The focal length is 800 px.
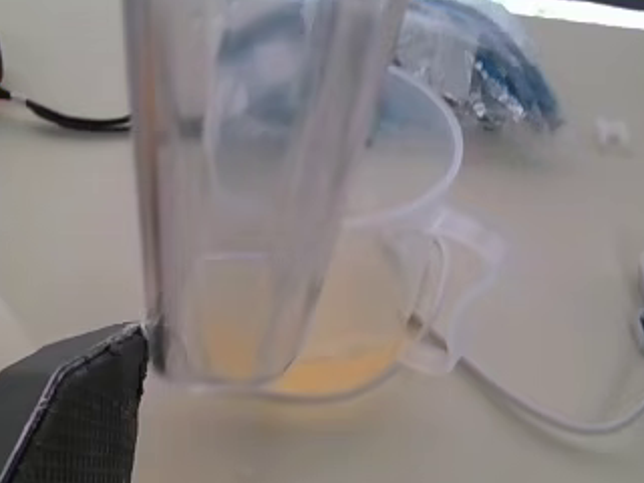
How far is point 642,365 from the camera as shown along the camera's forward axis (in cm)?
34.7

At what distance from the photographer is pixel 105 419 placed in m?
0.082

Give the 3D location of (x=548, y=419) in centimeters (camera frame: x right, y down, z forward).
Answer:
(9.1, 7.2, 31.7)

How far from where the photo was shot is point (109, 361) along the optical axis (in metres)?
0.085

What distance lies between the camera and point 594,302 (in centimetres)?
36.9

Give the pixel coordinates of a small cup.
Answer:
(357,272)

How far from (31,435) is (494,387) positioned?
0.279m

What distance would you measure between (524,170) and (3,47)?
11.63 inches

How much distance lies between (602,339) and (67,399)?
1.046 feet

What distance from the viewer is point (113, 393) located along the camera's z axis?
0.279ft

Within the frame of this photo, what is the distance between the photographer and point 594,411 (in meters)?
0.326

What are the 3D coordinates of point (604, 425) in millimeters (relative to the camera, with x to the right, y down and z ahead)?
(113, 74, 315)

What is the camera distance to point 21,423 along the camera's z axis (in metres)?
0.068

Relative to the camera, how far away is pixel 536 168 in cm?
43.3

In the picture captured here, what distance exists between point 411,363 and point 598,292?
110 millimetres
